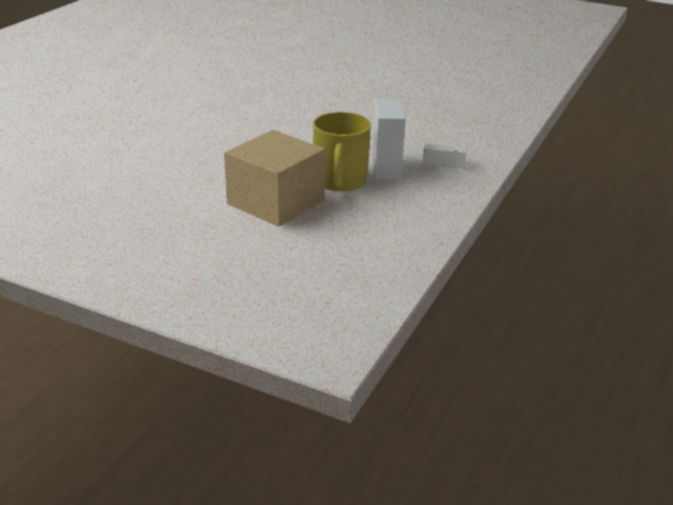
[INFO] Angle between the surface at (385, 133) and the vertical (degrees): 0
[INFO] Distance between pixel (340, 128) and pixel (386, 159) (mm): 73
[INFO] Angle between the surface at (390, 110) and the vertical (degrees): 90
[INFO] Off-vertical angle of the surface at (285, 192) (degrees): 0
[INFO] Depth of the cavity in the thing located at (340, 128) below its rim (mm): 74
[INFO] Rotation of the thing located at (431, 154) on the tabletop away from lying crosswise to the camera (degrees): 10
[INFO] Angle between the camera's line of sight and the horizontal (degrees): 33
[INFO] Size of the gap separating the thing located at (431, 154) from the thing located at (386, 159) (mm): 31
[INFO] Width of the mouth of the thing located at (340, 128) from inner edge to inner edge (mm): 68
